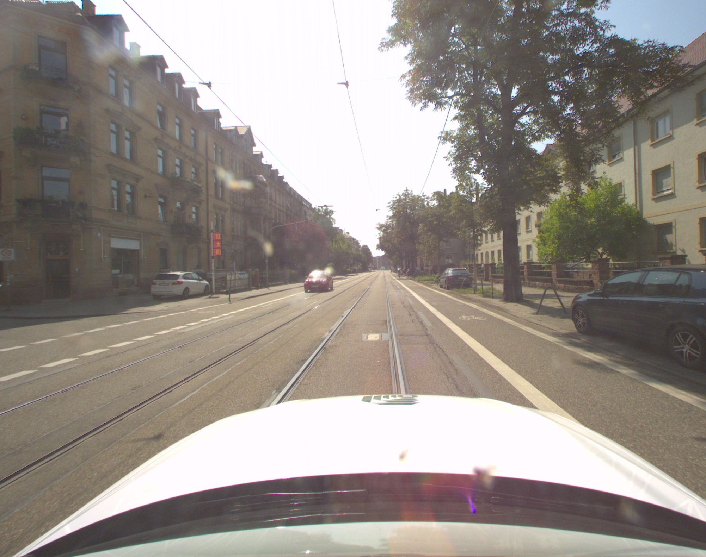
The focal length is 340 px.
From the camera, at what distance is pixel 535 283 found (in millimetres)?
19583

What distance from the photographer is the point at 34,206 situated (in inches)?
763

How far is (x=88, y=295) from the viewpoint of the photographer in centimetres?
2103

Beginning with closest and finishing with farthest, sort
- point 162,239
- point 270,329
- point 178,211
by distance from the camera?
1. point 270,329
2. point 162,239
3. point 178,211

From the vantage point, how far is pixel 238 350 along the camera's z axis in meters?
6.76

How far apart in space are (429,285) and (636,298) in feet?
82.1

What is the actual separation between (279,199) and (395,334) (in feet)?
174

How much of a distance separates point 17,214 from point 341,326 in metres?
20.6

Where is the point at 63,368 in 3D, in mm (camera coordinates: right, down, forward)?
(-4563, 1408, 6002)

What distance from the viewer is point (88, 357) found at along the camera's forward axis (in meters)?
6.68

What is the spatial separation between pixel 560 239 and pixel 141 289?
1084 inches

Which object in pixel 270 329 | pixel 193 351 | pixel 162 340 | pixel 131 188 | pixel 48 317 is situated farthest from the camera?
pixel 131 188

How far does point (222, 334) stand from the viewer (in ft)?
28.0

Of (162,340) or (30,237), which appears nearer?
(162,340)

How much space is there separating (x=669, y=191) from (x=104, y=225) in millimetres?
31901

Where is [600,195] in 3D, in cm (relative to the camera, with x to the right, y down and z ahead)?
(1435, -476, 1831)

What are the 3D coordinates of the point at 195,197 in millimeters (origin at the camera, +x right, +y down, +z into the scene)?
(-13330, -6934, 30673)

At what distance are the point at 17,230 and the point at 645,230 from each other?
34.4m

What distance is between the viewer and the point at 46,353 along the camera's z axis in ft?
24.8

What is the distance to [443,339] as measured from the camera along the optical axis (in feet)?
22.9

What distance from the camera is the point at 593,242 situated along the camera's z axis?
58.4ft

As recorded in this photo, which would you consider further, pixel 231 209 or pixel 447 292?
pixel 231 209

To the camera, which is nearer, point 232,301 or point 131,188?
point 232,301
